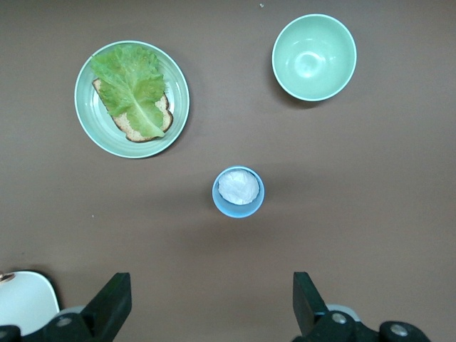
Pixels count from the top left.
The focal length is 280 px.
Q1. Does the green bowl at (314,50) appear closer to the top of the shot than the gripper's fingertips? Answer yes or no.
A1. Yes.

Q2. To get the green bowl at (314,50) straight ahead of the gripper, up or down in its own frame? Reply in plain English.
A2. Go up.

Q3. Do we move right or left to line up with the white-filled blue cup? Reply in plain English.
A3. Pretty sure it's right.

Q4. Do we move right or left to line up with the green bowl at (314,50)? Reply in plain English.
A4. Pretty sure it's right.

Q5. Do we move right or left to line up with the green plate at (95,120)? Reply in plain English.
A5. Pretty sure it's left.

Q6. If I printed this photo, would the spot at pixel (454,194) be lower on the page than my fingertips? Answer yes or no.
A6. No.

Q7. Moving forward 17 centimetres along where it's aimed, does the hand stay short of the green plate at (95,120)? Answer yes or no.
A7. yes

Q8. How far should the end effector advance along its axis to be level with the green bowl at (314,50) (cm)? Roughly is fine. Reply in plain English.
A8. 33 centimetres more.

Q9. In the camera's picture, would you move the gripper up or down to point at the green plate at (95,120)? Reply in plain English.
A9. In the picture, up.

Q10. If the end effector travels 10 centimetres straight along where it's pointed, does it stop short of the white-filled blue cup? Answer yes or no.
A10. yes

